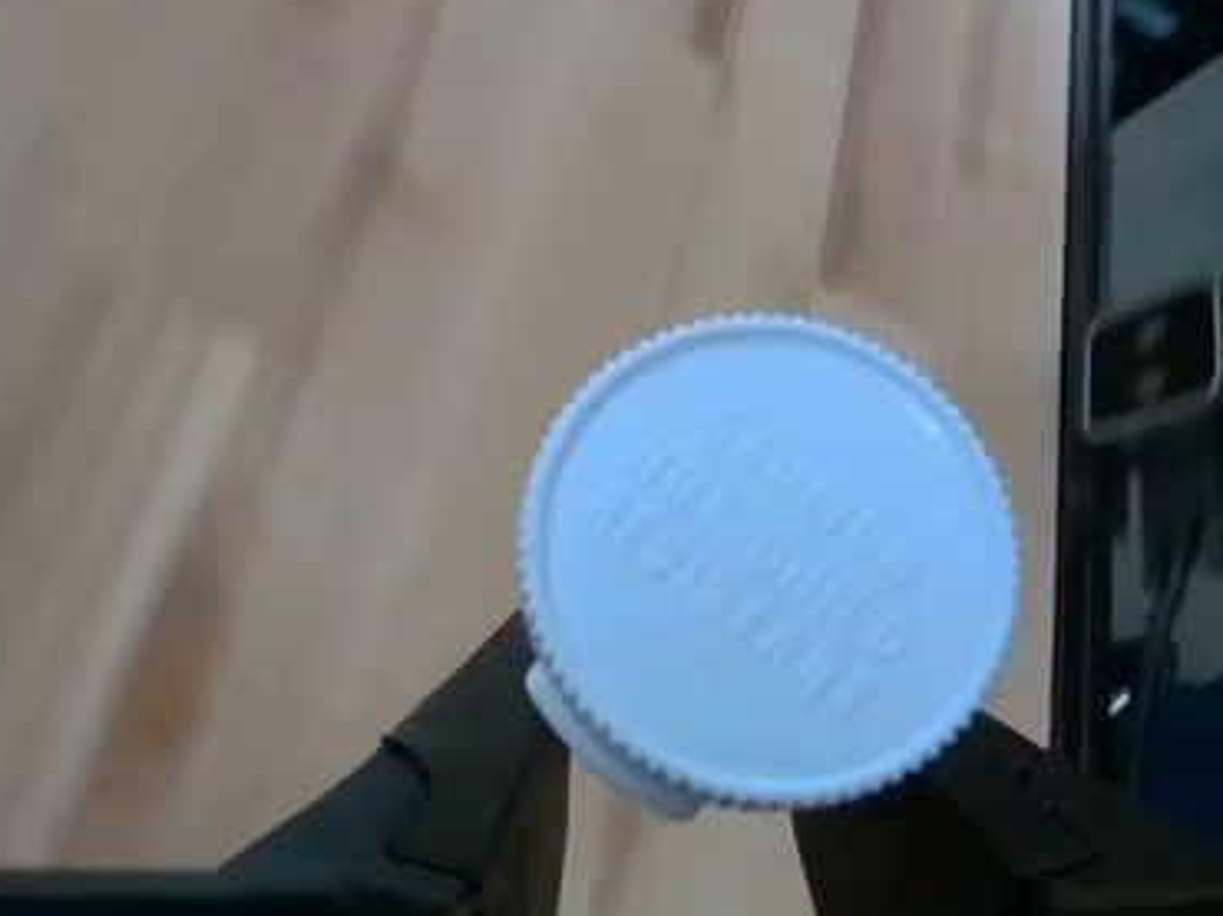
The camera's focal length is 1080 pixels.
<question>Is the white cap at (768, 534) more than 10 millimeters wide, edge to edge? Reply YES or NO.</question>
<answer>YES.</answer>
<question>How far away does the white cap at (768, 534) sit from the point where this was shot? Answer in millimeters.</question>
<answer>Around 67 millimeters.</answer>
